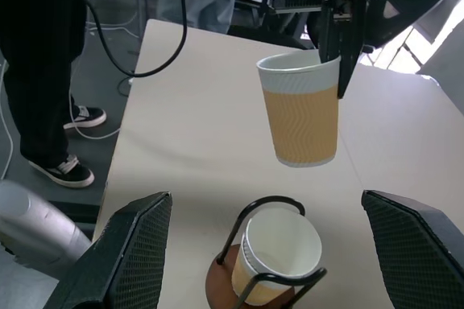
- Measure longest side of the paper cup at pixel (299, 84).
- 100 millimetres.
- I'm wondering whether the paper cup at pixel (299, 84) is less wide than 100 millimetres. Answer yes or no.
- Yes.
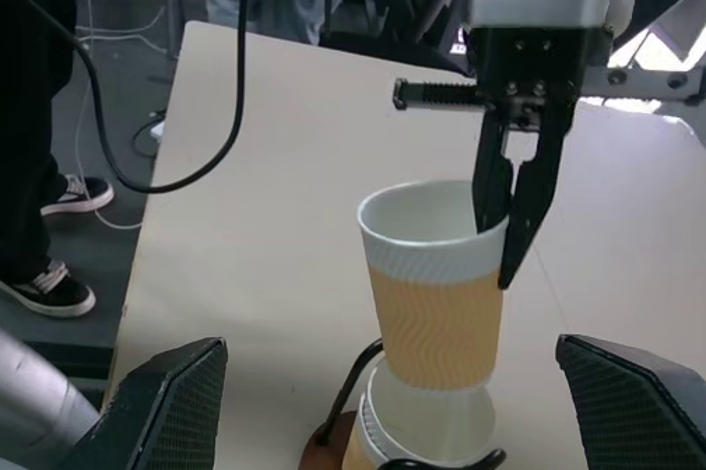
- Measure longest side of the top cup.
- 98 millimetres.
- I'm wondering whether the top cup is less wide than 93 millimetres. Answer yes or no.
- Yes.
